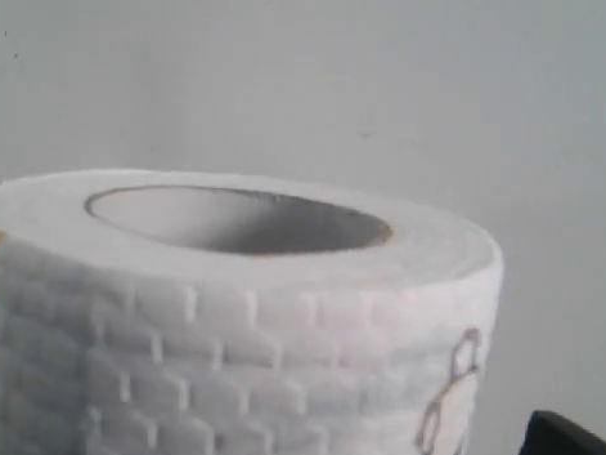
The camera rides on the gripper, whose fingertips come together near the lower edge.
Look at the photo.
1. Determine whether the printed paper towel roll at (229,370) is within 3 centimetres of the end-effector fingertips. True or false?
false
